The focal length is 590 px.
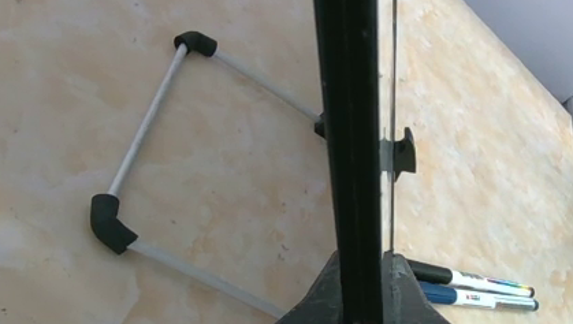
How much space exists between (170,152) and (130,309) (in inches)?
3.32

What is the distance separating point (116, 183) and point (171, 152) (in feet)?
0.125

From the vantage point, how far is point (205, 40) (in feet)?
1.139

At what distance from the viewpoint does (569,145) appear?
70.1 cm

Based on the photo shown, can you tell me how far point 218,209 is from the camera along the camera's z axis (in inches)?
11.28

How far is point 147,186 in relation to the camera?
0.269 metres

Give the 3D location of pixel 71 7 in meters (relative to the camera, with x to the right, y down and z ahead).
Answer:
(-0.103, -0.074, 0.307)

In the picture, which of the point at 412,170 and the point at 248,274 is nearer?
the point at 248,274

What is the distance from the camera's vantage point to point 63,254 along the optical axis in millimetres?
229

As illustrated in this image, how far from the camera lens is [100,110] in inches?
11.02

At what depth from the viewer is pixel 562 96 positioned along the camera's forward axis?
83.5cm

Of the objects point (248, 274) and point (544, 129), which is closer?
point (248, 274)

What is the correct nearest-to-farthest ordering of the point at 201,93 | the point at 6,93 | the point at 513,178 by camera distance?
the point at 6,93 < the point at 201,93 < the point at 513,178

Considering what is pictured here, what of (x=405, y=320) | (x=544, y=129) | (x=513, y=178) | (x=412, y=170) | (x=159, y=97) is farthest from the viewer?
(x=544, y=129)

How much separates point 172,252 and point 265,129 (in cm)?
10.9

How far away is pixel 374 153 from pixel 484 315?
0.346m

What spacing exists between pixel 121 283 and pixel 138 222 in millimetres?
30

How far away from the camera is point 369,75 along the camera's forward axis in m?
0.065

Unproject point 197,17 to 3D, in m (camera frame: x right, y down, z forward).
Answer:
(-0.051, -0.085, 0.366)

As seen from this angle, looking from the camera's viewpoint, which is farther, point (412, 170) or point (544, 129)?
point (544, 129)

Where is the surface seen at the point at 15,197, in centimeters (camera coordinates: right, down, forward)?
(-9.8, 1.4, 23.1)

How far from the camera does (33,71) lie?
270 mm

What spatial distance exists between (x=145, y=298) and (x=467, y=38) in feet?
1.799
